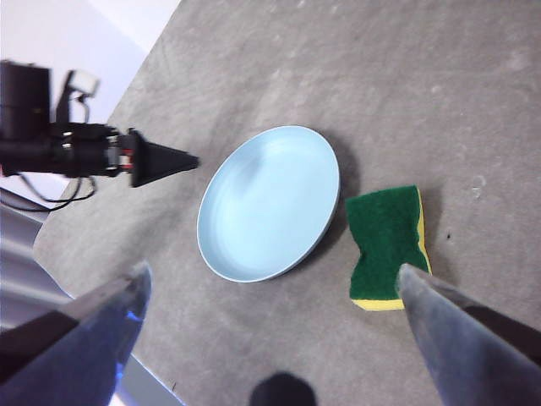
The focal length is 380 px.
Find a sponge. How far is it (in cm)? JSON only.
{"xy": [385, 222], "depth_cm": 33.3}
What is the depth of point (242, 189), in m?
0.494
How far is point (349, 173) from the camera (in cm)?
42.2
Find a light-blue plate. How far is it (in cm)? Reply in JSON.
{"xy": [267, 207], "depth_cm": 45.8}
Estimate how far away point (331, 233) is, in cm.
40.2
